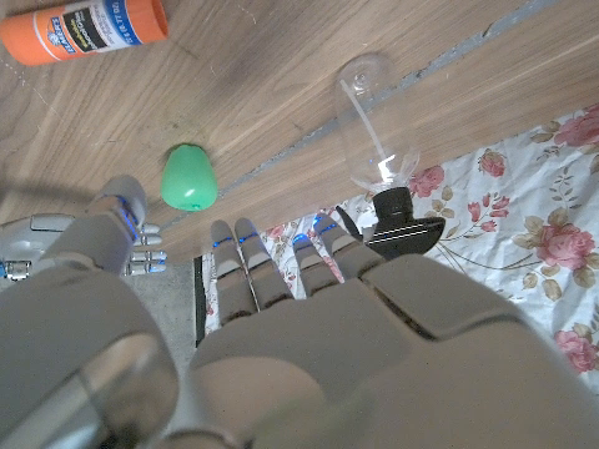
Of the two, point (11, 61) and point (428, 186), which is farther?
point (428, 186)

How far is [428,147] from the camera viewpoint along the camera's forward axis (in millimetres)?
462

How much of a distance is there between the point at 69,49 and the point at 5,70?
0.295 ft

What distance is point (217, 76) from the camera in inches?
10.12

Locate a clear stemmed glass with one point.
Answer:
[370, 115]

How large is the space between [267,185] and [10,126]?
1.089ft

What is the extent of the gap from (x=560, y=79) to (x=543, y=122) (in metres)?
0.110

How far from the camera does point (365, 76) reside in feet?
0.935

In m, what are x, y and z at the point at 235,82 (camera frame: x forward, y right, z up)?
(0.268, -0.063, 0.126)

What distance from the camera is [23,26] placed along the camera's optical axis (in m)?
0.170

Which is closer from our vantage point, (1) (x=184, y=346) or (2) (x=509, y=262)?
(2) (x=509, y=262)

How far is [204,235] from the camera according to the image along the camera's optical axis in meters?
0.701

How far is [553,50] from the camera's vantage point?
0.312 meters

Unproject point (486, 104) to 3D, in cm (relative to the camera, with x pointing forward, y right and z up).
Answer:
(37.8, 23.1, 13.8)

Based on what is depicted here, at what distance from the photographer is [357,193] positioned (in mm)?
604

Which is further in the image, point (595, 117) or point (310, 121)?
point (595, 117)

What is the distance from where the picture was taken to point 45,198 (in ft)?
1.321
